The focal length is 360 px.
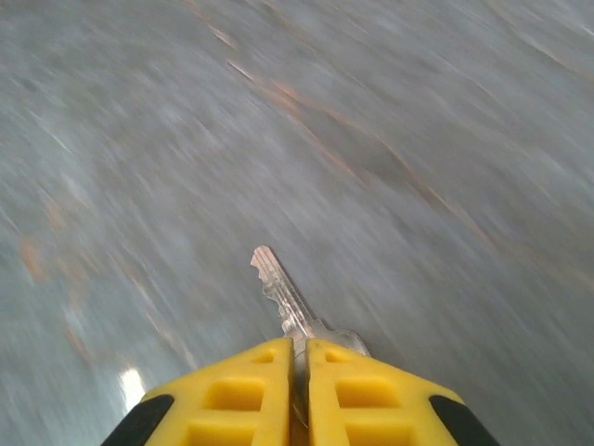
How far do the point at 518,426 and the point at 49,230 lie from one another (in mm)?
150

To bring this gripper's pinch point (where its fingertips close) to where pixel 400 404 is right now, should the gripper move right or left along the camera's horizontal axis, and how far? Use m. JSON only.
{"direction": "right", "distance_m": 0.017}

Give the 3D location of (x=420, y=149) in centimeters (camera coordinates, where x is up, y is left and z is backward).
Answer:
(2.5, -4.2, -12.5)

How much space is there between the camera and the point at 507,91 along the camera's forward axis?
5.26 inches

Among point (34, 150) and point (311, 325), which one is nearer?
point (311, 325)

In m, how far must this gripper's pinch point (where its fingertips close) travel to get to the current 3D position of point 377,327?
0.024

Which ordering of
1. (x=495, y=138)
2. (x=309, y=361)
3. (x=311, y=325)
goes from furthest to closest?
1. (x=495, y=138)
2. (x=311, y=325)
3. (x=309, y=361)

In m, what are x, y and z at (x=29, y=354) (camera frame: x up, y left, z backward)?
(-0.039, 0.079, -0.104)

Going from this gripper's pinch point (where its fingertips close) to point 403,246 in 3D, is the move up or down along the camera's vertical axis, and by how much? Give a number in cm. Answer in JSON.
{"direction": "up", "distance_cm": 2.7}

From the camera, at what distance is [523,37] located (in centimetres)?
14.4

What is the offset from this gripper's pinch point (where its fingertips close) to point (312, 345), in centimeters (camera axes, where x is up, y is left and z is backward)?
(0.6, -0.2, 0.8)

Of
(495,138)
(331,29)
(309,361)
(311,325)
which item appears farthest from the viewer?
(331,29)

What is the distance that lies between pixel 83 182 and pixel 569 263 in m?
0.160

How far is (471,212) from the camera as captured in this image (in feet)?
0.378

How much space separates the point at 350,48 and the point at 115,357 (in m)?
0.138

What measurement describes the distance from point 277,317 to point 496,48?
133 mm

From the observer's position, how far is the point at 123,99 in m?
0.141

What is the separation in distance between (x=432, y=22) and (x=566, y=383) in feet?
0.451

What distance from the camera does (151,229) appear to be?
0.388ft

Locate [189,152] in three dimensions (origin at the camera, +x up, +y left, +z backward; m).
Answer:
(0.024, 0.040, -0.130)

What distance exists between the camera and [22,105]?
14.3cm

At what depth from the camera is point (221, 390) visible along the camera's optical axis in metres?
0.071

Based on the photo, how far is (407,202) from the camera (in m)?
0.118

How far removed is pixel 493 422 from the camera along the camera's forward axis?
92 millimetres

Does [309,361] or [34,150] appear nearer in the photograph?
[309,361]

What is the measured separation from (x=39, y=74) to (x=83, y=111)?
32mm
